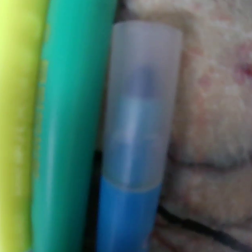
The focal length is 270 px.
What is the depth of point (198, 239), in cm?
7.8
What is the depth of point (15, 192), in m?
0.062
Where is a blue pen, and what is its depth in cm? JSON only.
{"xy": [122, 233], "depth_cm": 6.3}
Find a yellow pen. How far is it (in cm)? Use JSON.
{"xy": [7, 125], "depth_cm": 5.6}
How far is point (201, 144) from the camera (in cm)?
6.8
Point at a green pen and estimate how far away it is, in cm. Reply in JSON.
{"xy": [70, 125], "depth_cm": 5.6}
